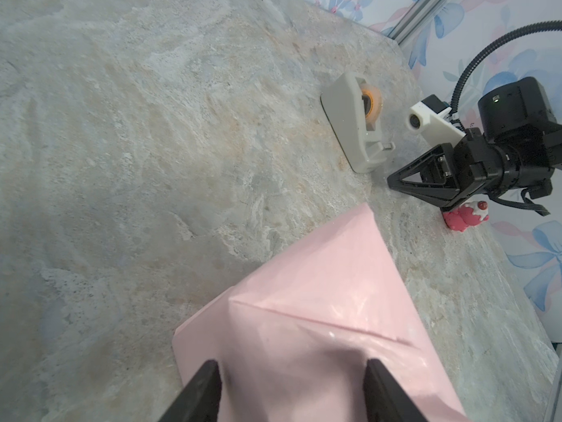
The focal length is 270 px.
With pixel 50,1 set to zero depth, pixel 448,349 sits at 97 mm.
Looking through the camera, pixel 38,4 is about 226 mm away.
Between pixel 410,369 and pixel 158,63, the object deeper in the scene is pixel 158,63.
